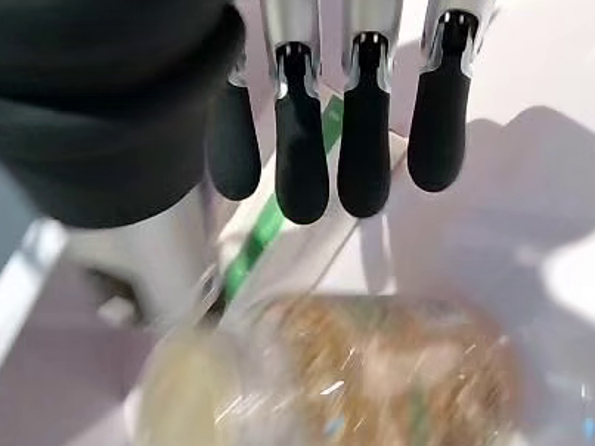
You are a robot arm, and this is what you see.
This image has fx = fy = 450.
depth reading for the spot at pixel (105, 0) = 3.8 centimeters.
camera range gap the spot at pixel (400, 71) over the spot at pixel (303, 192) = 9.3 centimeters.
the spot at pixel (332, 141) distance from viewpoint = 17.9 centimeters.
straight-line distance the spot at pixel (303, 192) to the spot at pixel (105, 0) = 7.1 centimeters.
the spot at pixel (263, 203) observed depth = 20.1 centimeters.
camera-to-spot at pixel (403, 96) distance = 19.4 centimeters.
